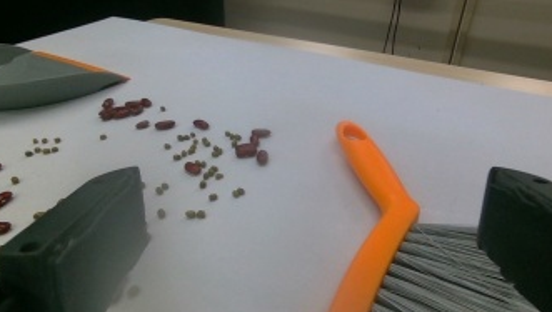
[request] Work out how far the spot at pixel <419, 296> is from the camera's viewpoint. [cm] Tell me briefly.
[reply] The distance between the lens and the spot at pixel <419, 296> is 15.6 cm.
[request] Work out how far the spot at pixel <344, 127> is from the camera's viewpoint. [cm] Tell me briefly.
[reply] The distance between the lens and the spot at pixel <344, 127> is 27.5 cm.
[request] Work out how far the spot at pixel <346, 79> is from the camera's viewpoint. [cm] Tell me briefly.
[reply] The distance between the lens and the spot at pixel <346, 79> is 39.0 cm.
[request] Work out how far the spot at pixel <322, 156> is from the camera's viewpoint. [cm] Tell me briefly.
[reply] The distance between the lens and the spot at pixel <322, 156> is 26.9 cm.
